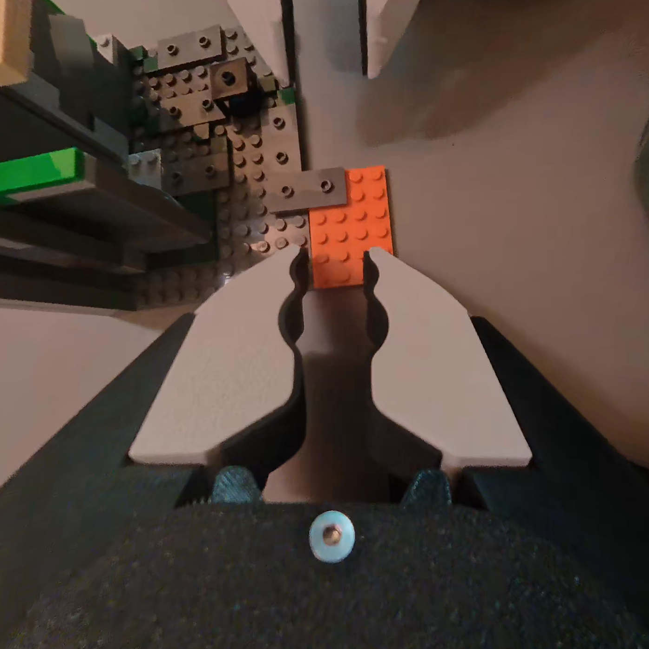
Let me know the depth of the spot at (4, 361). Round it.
18 cm
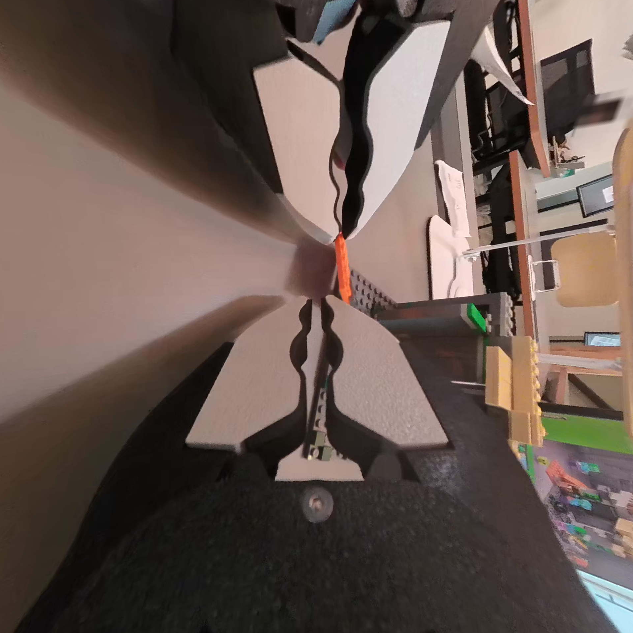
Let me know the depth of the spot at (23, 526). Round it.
8 cm
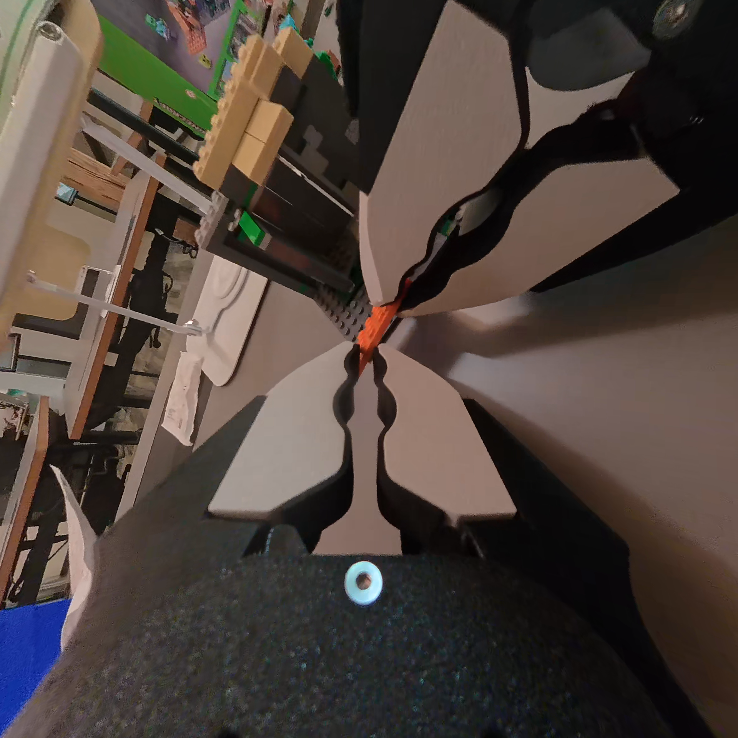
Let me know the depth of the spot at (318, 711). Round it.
4 cm
